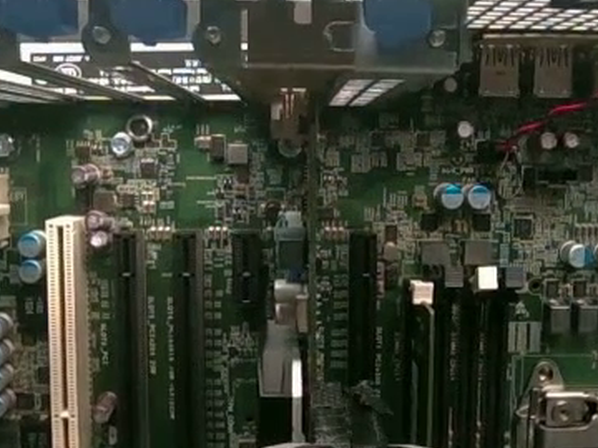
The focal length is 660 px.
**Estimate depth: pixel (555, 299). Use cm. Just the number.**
23.5

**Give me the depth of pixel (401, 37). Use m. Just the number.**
0.113

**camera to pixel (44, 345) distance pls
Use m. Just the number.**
0.236

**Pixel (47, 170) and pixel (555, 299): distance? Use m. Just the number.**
0.187

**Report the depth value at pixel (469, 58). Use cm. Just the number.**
21.0

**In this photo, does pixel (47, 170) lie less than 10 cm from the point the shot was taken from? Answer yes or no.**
No

